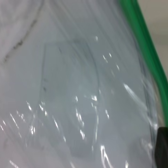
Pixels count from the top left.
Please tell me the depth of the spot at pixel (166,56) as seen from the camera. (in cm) 19.9
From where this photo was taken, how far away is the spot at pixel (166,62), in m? 0.197
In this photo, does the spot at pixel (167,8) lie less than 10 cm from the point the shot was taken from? No.
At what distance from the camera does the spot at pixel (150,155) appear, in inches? 7.2
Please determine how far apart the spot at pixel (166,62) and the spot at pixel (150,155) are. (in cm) 8.6
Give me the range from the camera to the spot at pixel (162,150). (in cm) 10.0
